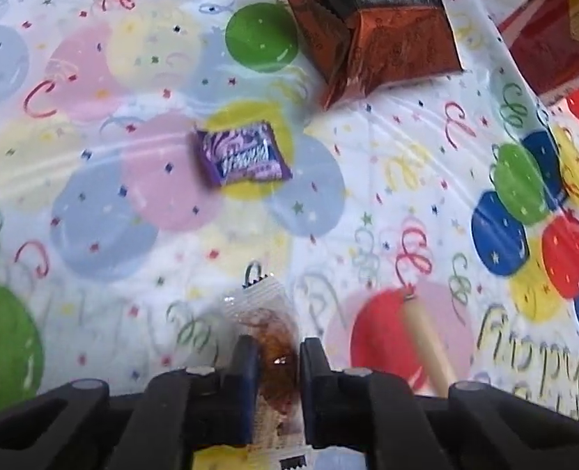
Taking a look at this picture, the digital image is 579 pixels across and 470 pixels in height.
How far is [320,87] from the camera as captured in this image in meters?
0.25

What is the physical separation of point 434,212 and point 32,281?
0.604 ft

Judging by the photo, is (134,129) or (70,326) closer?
(70,326)

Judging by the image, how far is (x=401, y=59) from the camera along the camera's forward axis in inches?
9.08

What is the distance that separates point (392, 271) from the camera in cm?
23.0

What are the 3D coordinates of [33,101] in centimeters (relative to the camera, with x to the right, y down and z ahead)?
(-10.8, -5.6, 19.5)

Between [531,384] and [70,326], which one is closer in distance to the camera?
[70,326]

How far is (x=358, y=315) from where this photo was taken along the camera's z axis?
8.59 inches

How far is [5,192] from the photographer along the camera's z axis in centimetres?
18.0

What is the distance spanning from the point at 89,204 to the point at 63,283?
3.3 cm

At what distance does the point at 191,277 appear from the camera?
0.648ft

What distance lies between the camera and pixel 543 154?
0.28 m

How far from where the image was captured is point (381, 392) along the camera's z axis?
0.10 m

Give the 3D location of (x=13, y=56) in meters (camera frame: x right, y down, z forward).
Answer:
(-0.122, -0.079, 0.197)

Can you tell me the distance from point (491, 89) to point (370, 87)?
10.9cm

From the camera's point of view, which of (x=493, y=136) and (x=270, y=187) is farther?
(x=493, y=136)

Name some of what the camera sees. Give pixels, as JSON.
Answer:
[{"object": "clear-wrapped amber candy", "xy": [271, 346]}]
